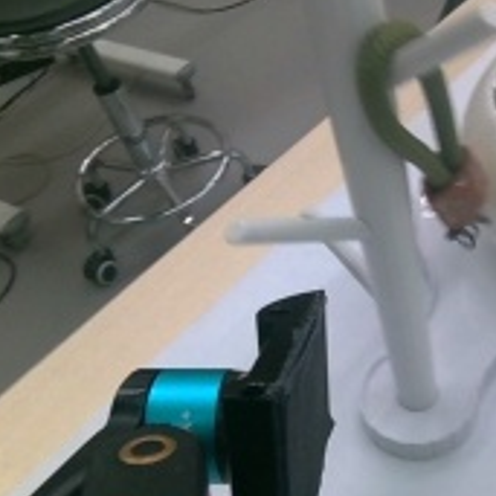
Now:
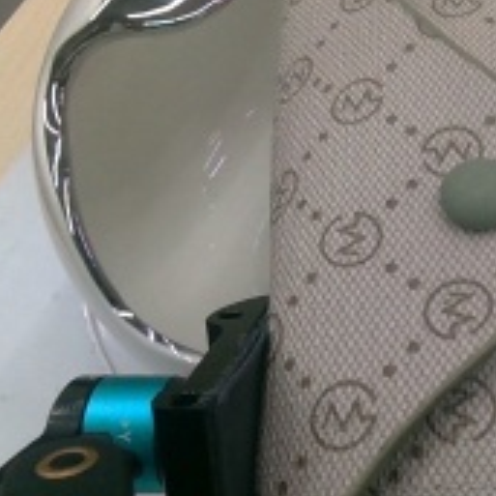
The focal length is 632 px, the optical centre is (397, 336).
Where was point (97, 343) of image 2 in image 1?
hidden
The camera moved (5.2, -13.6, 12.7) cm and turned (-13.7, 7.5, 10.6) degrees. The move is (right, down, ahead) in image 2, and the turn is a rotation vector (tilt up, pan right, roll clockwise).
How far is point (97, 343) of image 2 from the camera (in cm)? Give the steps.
In image 1: hidden, so can't triangulate
Depth ≈ 22.2 cm
